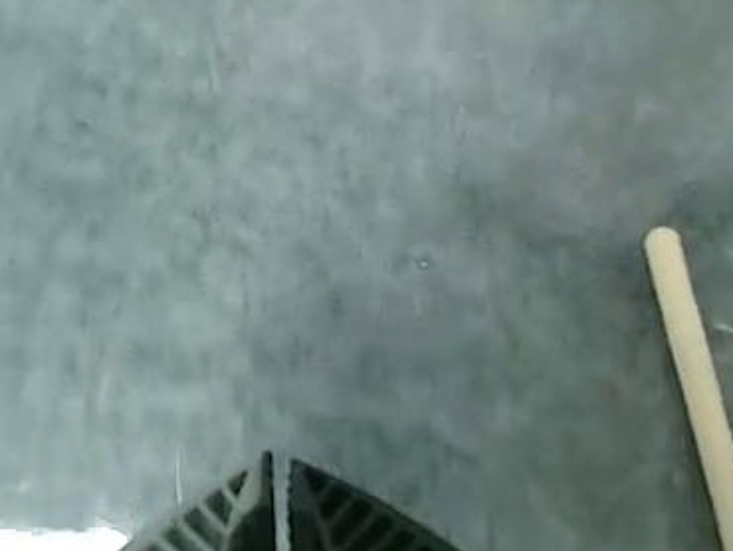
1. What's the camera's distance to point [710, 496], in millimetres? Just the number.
146
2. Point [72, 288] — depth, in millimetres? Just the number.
142
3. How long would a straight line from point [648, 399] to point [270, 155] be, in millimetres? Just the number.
72
